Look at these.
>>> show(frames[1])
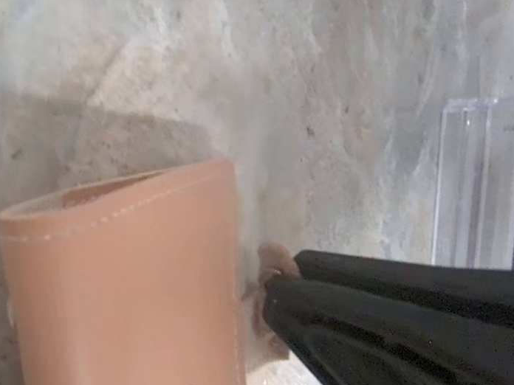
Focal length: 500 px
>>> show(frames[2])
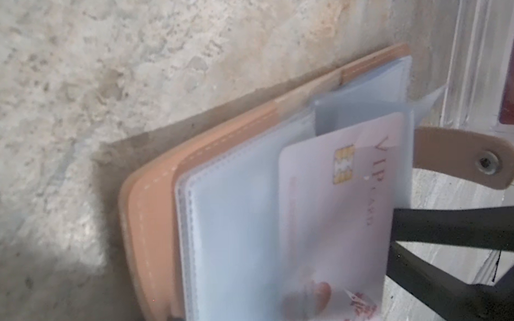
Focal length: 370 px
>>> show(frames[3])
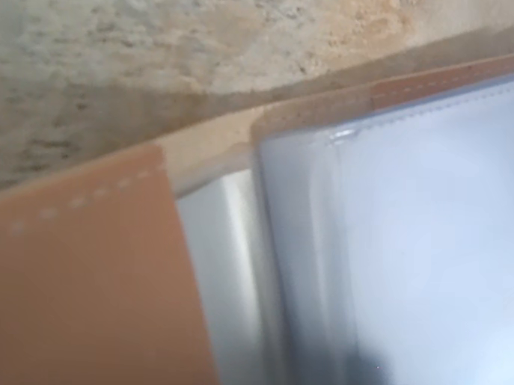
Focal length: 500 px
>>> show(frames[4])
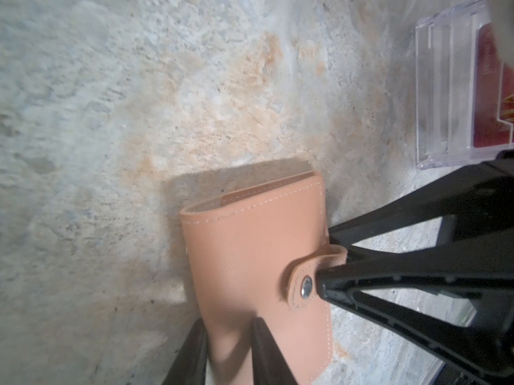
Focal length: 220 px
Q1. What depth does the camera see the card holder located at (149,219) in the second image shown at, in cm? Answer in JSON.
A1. {"result_cm": 7.9}

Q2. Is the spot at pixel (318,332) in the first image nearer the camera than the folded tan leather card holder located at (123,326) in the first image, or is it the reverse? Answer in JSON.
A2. {"result": "folded tan leather card holder located at (123,326) in the first image"}

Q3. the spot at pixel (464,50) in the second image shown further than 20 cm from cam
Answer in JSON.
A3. {"result": true}

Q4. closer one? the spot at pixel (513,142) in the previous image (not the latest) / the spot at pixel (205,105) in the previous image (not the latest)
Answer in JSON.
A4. {"result": "spot at pixel (205,105) in the previous image (not the latest)"}

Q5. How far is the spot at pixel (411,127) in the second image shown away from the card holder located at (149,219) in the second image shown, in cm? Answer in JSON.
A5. {"result_cm": 11.6}

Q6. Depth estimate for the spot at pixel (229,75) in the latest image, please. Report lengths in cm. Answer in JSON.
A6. {"result_cm": 8.9}

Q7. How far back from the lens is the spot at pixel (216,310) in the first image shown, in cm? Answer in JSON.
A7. {"result_cm": 11.9}

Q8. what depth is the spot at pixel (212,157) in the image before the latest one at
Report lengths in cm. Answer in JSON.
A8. {"result_cm": 8.4}

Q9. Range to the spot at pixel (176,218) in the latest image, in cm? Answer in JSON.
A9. {"result_cm": 7.8}

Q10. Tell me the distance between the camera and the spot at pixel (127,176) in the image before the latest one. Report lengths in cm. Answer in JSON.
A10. {"result_cm": 7.9}

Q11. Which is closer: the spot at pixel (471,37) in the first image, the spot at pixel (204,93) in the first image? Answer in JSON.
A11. {"result": "spot at pixel (204,93) in the first image"}

